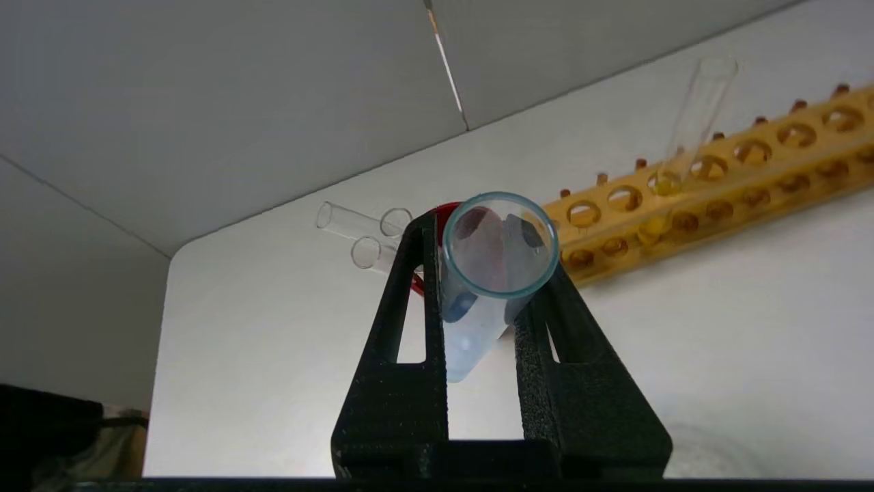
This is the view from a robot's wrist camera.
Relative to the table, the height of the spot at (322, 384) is 0.0 centimeters.
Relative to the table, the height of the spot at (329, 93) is 11.4 centimeters.
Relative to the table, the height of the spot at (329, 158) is 3.8 centimeters.
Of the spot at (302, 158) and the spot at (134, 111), the spot at (302, 158) is lower.
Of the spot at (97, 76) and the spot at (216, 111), the spot at (216, 111) is lower.
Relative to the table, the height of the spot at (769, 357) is 0.0 centimeters.
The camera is 36.5 centimeters above the table.
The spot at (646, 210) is 8.9 centimeters above the table.
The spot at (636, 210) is 9.0 centimeters above the table.
